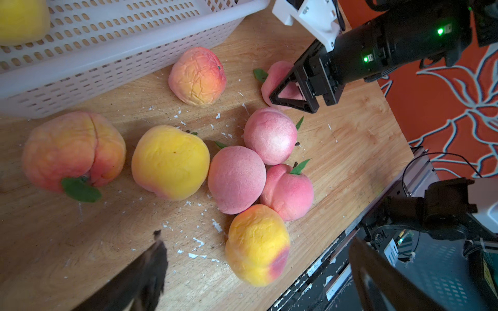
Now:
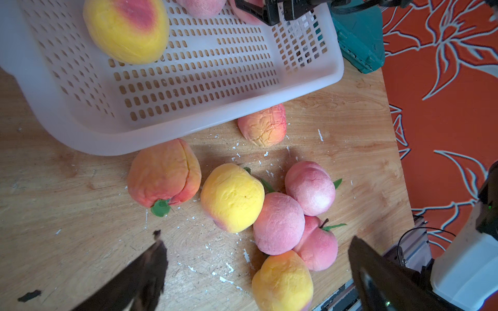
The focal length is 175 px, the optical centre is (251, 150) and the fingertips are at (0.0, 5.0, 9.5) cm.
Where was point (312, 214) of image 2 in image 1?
[277, 162]
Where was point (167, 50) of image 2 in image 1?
[64, 26]
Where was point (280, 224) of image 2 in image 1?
[230, 175]
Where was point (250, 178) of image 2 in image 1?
[181, 133]
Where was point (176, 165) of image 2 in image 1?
[72, 133]
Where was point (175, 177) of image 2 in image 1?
[74, 147]
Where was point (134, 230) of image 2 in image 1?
[67, 225]
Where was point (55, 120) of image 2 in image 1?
out of view
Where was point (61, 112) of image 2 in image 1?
out of view
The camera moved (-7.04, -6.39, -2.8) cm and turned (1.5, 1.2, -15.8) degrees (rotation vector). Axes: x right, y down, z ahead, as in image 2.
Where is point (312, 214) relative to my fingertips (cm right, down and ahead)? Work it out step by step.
In image 1: (277, 162)
Lens distortion: small
With the camera's turn undone = (277, 162) rotated by (-1.5, -1.2, 15.8) degrees = (269, 173)
Disparity in x = 269 - 312 = -43 px
Pixels from centre = 269 - 251 = 18 px
Depth = (focal length · move right - pixels from centre · move ahead) / disparity = (175 · (-7.04) - 18 · (-2.8)) / (-43) = (-1232 - (-50.4)) / (-43) = -1181.6 / (-43) = 27.5 cm
Right of the camera ≈ 9.6 cm
Down from the camera ≈ 9.5 cm
Offset = (right, down, depth) - fingertips = (9.6, 9.5, 27.5) - (0.0, 5.0, 9.5) = (9.6, 4.5, 18.0) cm
Is that point where the fingertips would close? no
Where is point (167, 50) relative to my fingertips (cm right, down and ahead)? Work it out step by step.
In image 1: (64, 26)
Lens distortion: small
With the camera's turn undone = (64, 26) rotated by (-1.5, -1.2, 15.8) degrees = (101, -16)
Disparity in x = 101 - 167 = -66 px
Pixels from centre = 101 - 251 = -150 px
Depth = (focal length · move right - pixels from centre · move ahead) / disparity = (175 · (-7.04) - (-150) · (-2.8)) / (-66) = (-1232 - 420) / (-66) = -1652 / (-66) = 25.0 cm
Right of the camera ≈ -12.0 cm
Down from the camera ≈ -13.5 cm
Offset = (right, down, depth) - fingertips = (-12.0, -13.5, 25.0) - (0.0, 5.0, 9.5) = (-12.0, -18.5, 15.5) cm
Is that point where the fingertips would close? no
